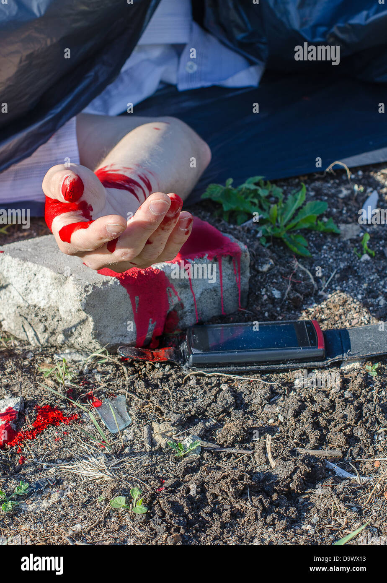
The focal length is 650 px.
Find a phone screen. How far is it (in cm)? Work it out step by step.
Position in the image: (251, 336)
Endpoints: (191, 339), (313, 334)
Span in the image = sqrt((313 - 191)**2 + (339 - 334)**2) = 122 px
True span ~ 9.7 cm
Depth = focal length * true span / span in the image = 650 * 9.7 / 122 = 51.7 cm
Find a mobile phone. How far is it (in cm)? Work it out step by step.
Position in the image: (255, 343)
Endpoints: (187, 345), (323, 340)
Span in the image = sqrt((323 - 187)**2 + (345 - 340)**2) = 136 px
True span ~ 10.7 cm
Depth = focal length * true span / span in the image = 650 * 10.7 / 136 = 51.1 cm
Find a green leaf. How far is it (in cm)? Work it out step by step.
Position in the image: (292, 204)
Endpoints: (281, 224), (304, 184)
Span in the image = sqrt((304 - 281)**2 + (224 - 184)**2) = 46 px
True span ~ 4.3 cm
Depth = focal length * true span / span in the image = 650 * 4.3 / 46 = 60.8 cm
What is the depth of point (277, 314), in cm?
55.9
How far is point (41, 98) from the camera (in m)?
0.610
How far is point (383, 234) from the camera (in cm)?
62.2
